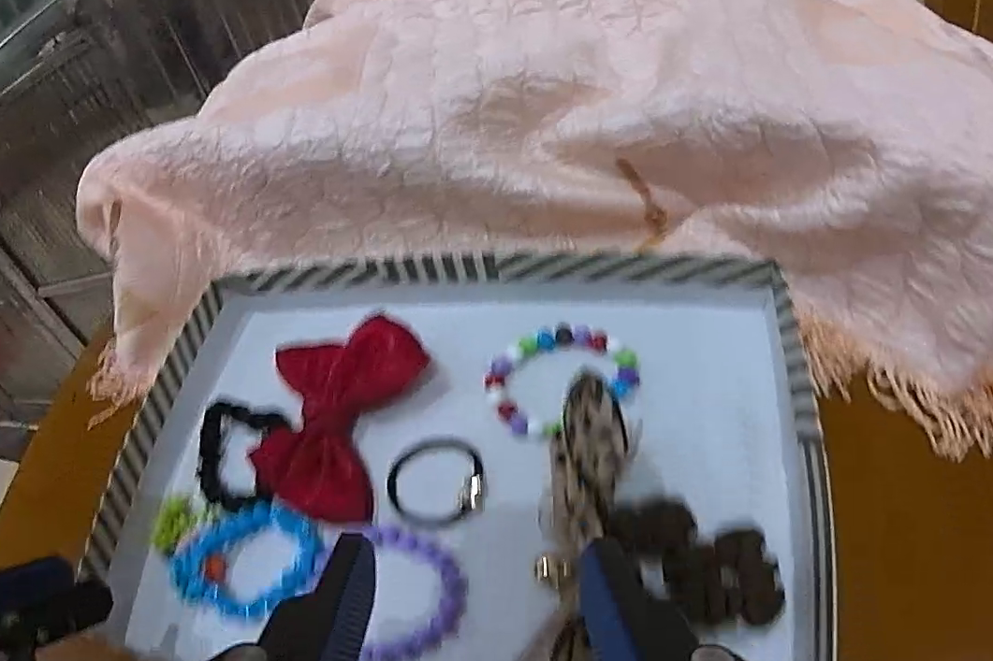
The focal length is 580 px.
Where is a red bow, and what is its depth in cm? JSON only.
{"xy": [312, 466], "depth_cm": 26.3}
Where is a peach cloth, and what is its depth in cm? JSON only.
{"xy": [525, 73], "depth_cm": 28.3}
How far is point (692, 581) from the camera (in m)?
0.18
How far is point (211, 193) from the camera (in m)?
0.34
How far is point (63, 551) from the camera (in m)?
0.29
